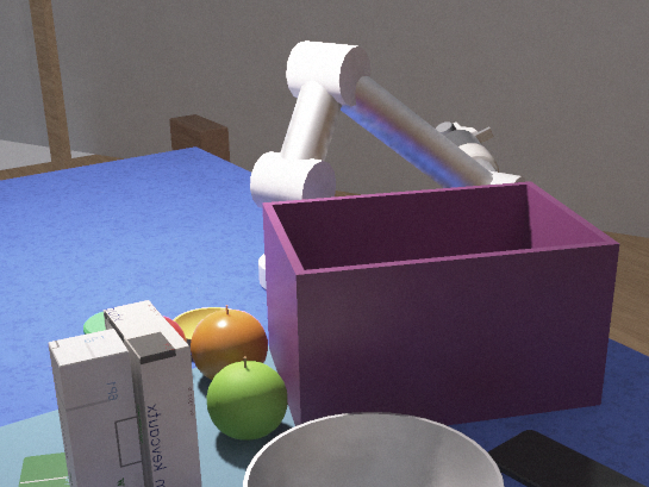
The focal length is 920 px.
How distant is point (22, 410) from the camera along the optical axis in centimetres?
91.1

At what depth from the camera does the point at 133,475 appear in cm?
65.4

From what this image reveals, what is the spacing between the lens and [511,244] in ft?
3.383

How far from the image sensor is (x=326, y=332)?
2.642ft

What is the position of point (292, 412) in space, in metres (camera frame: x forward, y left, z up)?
(0.882, 0.031, -0.163)

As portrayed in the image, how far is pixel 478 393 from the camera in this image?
2.824ft

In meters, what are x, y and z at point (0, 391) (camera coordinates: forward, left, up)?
(0.947, 0.333, -0.152)

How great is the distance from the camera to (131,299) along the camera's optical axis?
115.8cm

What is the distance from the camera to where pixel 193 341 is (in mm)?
931

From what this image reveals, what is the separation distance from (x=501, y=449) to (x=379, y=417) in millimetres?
132

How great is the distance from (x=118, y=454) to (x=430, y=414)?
326 millimetres

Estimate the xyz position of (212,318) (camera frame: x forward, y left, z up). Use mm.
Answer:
(932, 113, -76)

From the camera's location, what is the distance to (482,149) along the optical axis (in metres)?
1.333

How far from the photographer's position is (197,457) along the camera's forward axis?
2.184 ft
